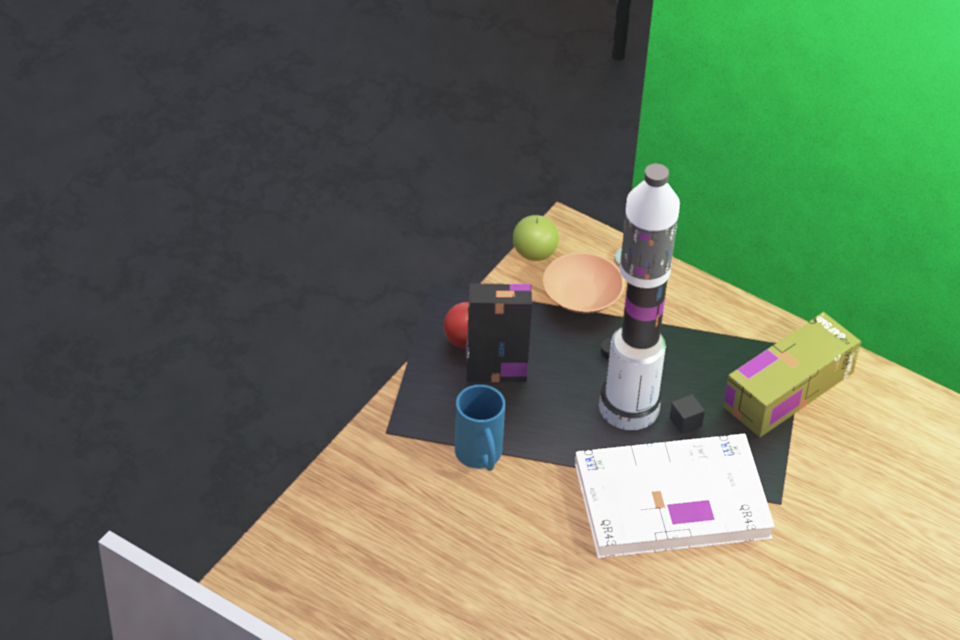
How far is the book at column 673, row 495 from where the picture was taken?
301 centimeters
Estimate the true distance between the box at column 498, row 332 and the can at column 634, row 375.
20 centimeters
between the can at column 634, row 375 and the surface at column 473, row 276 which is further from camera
The surface at column 473, row 276
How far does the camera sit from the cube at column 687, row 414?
310 centimeters
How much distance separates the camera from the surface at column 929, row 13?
316 centimeters
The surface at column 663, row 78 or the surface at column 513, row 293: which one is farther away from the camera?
The surface at column 663, row 78
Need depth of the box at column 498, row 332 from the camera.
310 centimeters
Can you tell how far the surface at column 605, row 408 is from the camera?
312 centimeters
